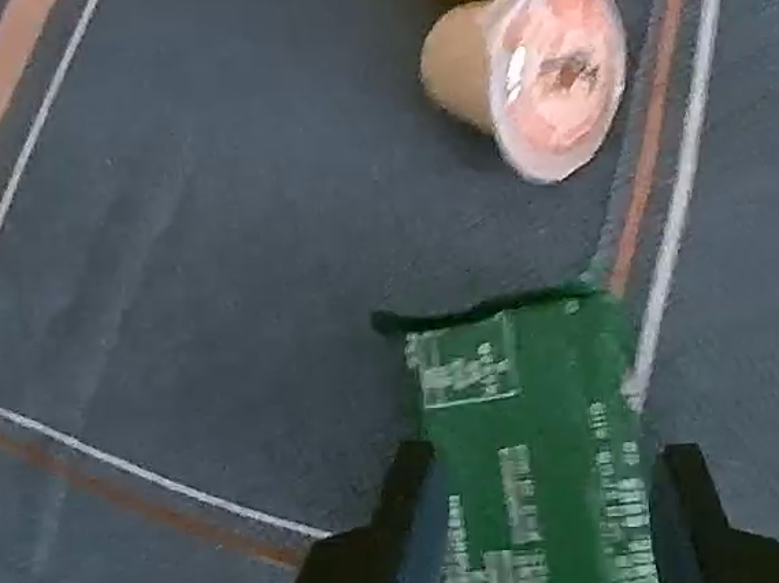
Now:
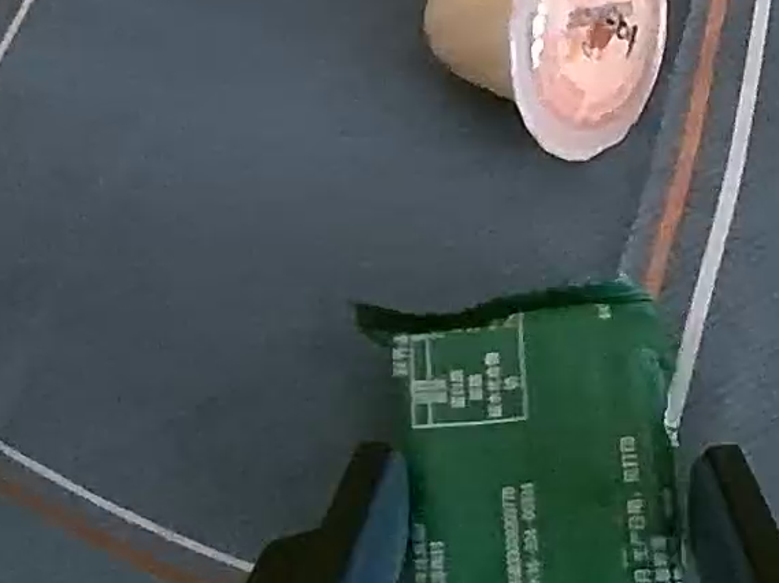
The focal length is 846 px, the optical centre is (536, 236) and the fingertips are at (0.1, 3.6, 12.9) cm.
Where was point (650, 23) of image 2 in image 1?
[609, 63]
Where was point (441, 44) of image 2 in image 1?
[434, 88]
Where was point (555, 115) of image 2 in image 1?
[531, 146]
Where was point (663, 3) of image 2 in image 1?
[620, 41]
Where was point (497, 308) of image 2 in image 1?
[488, 307]
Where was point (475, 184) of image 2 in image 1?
[466, 200]
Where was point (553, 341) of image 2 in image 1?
[535, 331]
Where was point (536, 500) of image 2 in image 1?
[528, 457]
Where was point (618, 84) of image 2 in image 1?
[584, 115]
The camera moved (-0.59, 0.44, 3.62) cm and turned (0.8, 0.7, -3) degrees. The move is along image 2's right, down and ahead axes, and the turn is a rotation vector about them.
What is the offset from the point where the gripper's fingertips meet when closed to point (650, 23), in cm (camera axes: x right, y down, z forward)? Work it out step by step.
In image 1: (609, 63)
Lens distortion: small
With the camera's turn undone = (609, 63) rotated by (-0.8, -0.7, 3) degrees = (607, 79)
Parallax in y = 79 - 23 = 56 px
Pixels from centre = 79 - 236 = -157 px
Depth = (focal length · move down - pixels from centre · move ahead) / parallax = (846 · 0.44 - (-157) · 3.62) / 56 = (372.24 - (-568.34)) / 56 = 940.58 / 56 = 16.8 cm
Right of the camera ≈ 2.3 cm
Down from the camera ≈ -4.4 cm
Offset = (right, down, depth) - fingertips = (2.3, -4.4, 16.8) - (0.1, 3.6, 12.9) = (2.2, -8.0, 3.9) cm
Between the fingers? no
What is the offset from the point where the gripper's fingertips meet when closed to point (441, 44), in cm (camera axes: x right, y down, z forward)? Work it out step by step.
In image 1: (434, 88)
Lens distortion: small
With the camera's turn undone = (434, 88) rotated by (-0.8, -0.7, 3) degrees = (431, 95)
Parallax in y = 95 - 44 = 51 px
Pixels from centre = 95 - 236 = -141 px
Depth = (focal length · move down - pixels from centre · move ahead) / parallax = (846 · 0.44 - (-141) · 3.62) / 51 = (372.24 - (-510.42)) / 51 = 882.66 / 51 = 17.3 cm
Right of the camera = (x - centre x) · depth / focal length = (441 - 536) · 17.3 / 846 = -1.9 cm
Down from the camera = (y - centre y) · depth / focal length = (44 - 236) · 17.3 / 846 = -3.9 cm
Offset = (right, down, depth) - fingertips = (-1.9, -3.9, 17.3) - (0.1, 3.6, 12.9) = (-2.0, -7.5, 4.4) cm
Between the fingers? no
